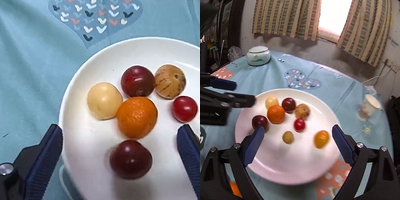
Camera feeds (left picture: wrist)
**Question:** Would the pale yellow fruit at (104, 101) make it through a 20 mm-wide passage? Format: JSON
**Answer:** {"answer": false}

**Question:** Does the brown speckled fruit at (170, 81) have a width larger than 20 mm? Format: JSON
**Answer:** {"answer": true}

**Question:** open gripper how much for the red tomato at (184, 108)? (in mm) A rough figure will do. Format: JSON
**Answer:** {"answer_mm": 31}

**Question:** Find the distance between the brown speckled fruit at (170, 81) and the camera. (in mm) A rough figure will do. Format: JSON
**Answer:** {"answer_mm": 248}

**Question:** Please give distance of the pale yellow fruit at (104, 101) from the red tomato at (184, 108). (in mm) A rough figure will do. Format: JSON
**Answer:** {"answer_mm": 93}

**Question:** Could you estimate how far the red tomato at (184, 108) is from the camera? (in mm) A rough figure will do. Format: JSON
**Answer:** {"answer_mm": 237}

